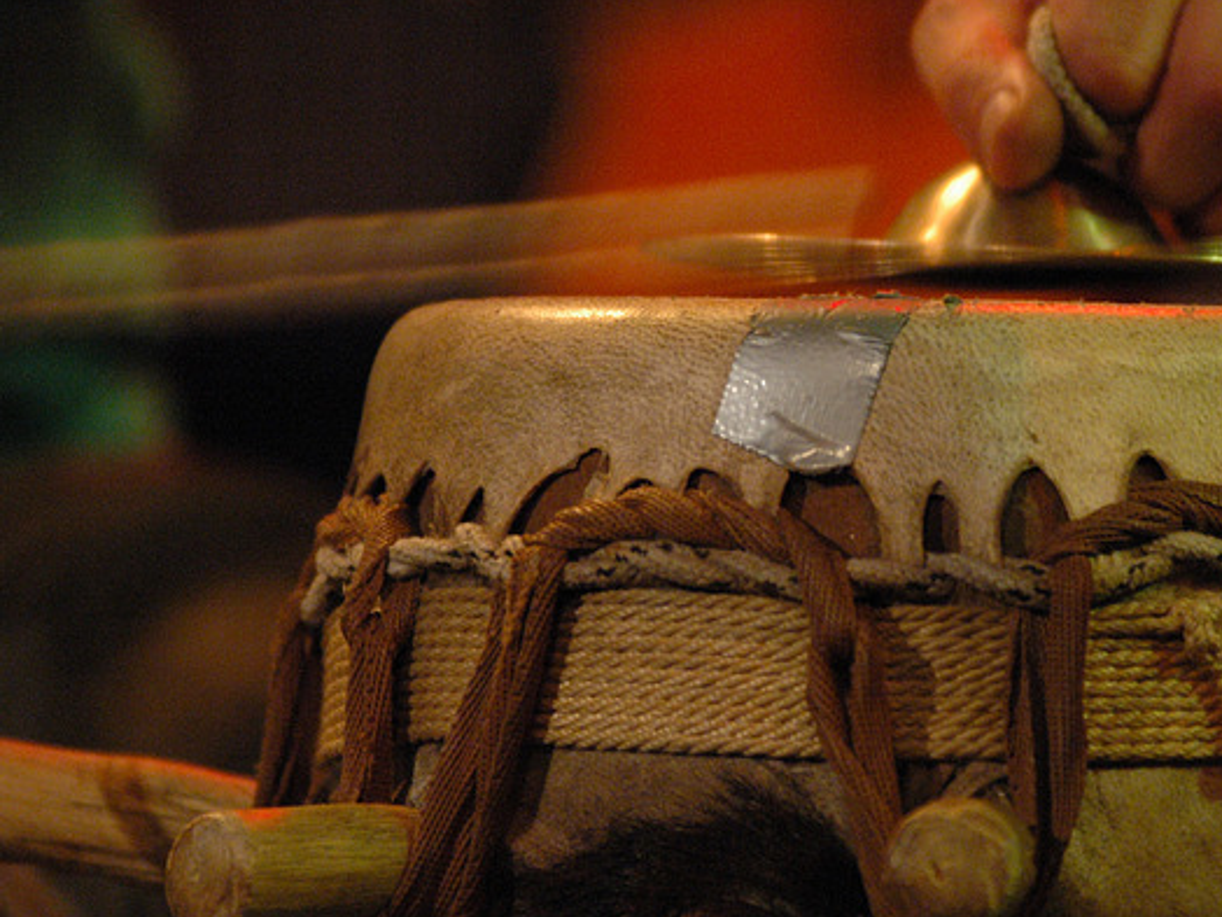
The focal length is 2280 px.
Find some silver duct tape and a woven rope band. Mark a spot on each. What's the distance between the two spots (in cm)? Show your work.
Silver duct tape: pixel (805, 386), depth ≈ 47.9 cm
Woven rope band: pixel (943, 663), depth ≈ 46.2 cm
Difference across the image ≈ 6.3 cm
Depth difference = 47.9 − 46.2 = 1.7 cm
Straight-line distance = √(difference across the image² + depth difference²) = √(6.3² + 1.7²) = 6.5 cm
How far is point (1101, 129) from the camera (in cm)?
60.5
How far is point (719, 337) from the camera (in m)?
0.49
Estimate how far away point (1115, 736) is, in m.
0.46
